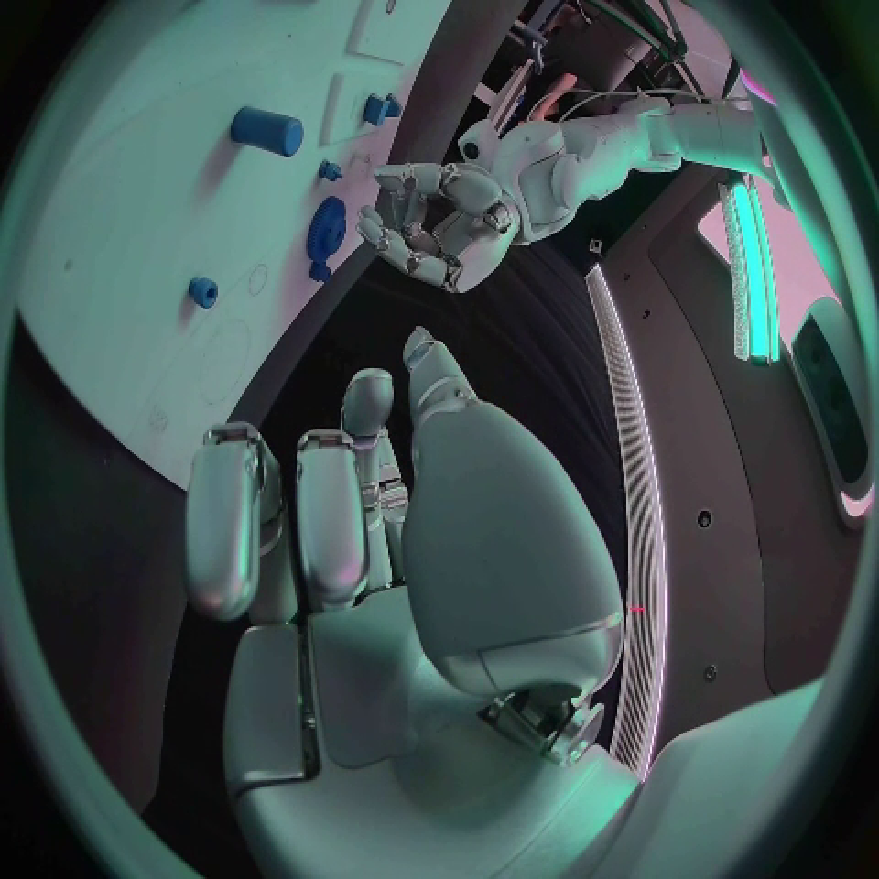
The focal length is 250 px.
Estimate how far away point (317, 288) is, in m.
0.272
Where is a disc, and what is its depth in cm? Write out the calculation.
Location: (326, 229)
Opposite edges: (315, 261), (340, 200)
Span in pixels = √((340 - 315)² + (261 - 200)²) = 66 px
Actual span ≈ 5.7 cm
Distance from the camera = focal length × actual span / span in pixels = 250 × 5.7 / 66 = 21.6 cm
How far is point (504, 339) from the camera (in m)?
1.047
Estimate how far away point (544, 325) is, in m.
1.326
